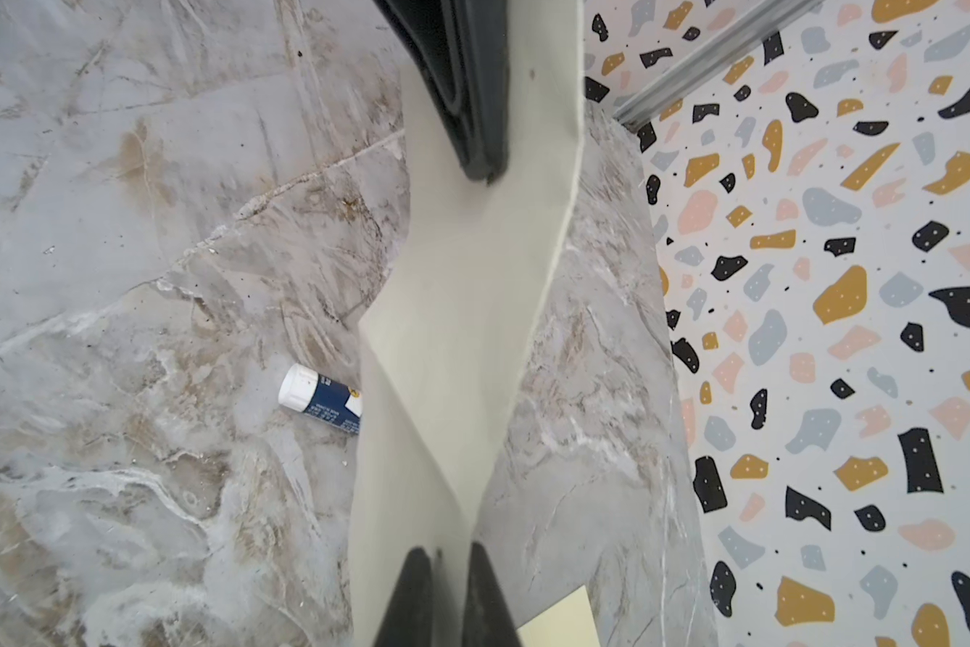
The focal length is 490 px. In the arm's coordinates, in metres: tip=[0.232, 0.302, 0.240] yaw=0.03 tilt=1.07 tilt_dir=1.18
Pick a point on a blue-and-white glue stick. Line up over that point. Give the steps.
Blue-and-white glue stick: pixel (310, 392)
Going straight down, the gripper lands at: (182, 562)
Offset right in the picture ≈ 0.049 m
Offset up in the picture ≈ 0.087 m
Picture right, in the arm's axes = (cos(yaw), sin(yaw)) = (cos(0.03), sin(0.03)) = (1.000, 0.030)
Picture up, in the arm's axes = (-sin(yaw), cos(yaw)) = (-0.030, 1.000)
Move = offset right × picture right + offset up × picture up = 0.049 × (1.000, 0.030) + 0.087 × (-0.030, 1.000) = (0.046, 0.088) m
Goal = tip + move = (0.232, 0.302) + (0.046, 0.088) = (0.278, 0.390) m
Distance to move = √(0.046² + 0.088²) = 0.099 m
Already lined up (within 0.02 m)? 0.099 ≥ 0.02, so no
